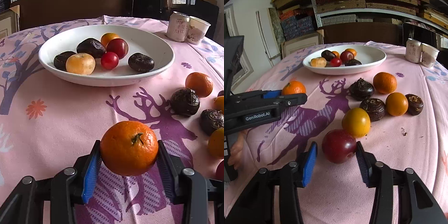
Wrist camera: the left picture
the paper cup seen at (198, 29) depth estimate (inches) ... 14
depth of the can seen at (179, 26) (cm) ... 37
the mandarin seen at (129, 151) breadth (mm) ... 42
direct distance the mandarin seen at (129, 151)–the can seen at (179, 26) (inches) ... 16
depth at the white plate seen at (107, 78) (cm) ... 17
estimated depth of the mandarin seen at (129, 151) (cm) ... 9
